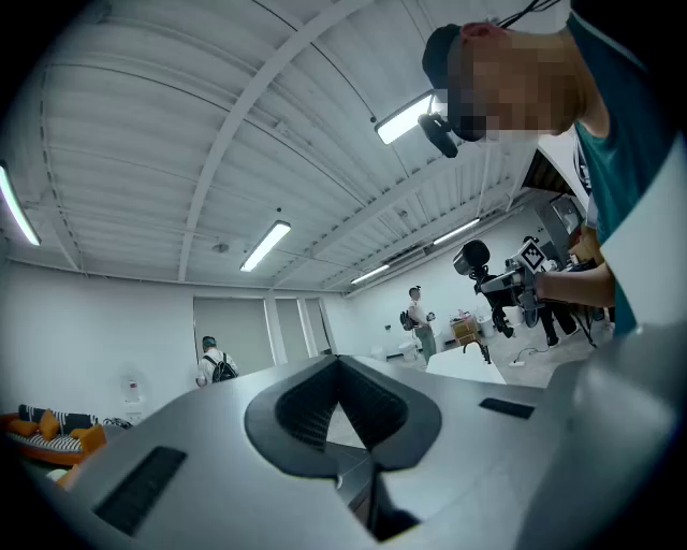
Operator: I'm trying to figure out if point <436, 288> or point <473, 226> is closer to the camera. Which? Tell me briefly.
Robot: That would be point <473, 226>.
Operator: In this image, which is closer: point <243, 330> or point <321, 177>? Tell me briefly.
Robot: Point <321, 177> is nearer.
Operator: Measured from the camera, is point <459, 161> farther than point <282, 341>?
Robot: No
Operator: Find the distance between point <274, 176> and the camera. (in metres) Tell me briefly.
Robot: It's 1.42 m away.
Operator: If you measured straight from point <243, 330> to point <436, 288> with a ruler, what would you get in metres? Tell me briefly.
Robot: Best guess: 5.16 m.
